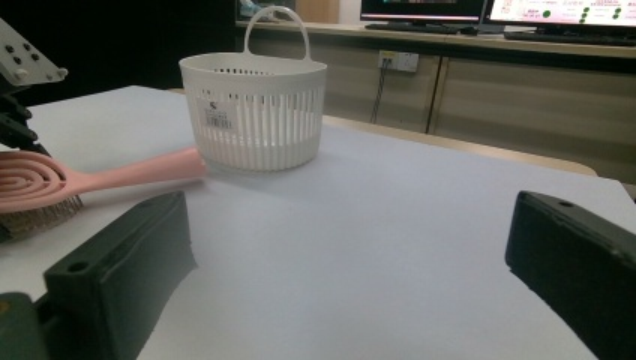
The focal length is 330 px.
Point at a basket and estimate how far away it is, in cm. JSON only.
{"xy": [255, 93], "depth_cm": 30.0}
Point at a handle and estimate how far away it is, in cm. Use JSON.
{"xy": [303, 30], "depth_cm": 35.8}
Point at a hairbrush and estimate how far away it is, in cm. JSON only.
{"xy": [42, 185], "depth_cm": 25.1}
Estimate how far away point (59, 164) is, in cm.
27.4
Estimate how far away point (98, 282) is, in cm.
5.4
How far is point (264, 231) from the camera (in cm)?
25.4
